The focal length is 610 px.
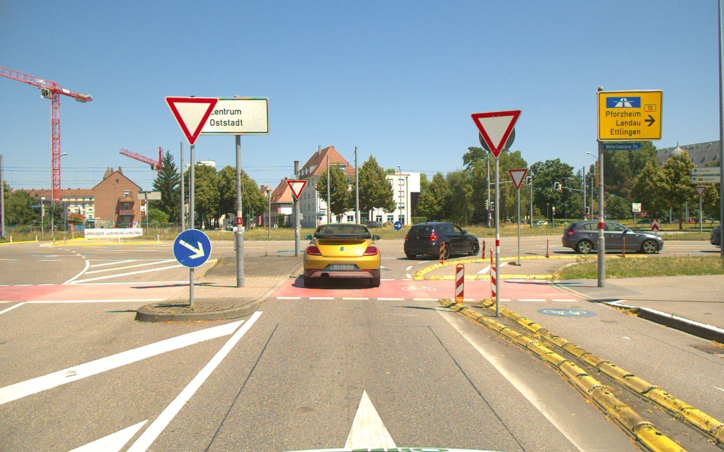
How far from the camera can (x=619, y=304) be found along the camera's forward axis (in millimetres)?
11387

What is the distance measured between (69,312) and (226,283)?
443 cm

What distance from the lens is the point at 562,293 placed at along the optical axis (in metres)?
13.2

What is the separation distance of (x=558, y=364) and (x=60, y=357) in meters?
5.62

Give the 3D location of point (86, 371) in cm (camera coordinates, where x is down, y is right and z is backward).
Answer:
(146, -290, -627)

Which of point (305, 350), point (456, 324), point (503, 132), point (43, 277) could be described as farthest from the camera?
point (43, 277)

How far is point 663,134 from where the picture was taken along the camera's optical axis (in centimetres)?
1424

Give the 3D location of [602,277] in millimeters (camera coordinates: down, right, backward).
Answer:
(1420, 6349, -16477)

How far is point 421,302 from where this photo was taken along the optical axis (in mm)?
11566

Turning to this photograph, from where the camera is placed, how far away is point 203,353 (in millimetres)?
6907

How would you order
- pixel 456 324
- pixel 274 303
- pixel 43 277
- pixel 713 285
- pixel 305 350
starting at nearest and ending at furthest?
1. pixel 305 350
2. pixel 456 324
3. pixel 274 303
4. pixel 713 285
5. pixel 43 277

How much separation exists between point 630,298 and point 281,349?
310 inches

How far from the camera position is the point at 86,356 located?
23.1 feet

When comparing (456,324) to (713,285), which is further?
(713,285)

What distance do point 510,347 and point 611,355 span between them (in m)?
1.16

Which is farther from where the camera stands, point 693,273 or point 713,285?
point 693,273

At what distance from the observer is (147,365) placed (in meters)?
6.40

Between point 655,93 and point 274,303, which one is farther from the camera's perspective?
point 655,93

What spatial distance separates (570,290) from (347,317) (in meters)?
6.34

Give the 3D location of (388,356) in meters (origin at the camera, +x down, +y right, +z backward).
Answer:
(1.48, 0.23, -7.02)

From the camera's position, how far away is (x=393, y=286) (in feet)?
47.5

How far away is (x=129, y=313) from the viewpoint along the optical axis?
34.0 feet

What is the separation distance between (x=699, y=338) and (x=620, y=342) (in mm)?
1265
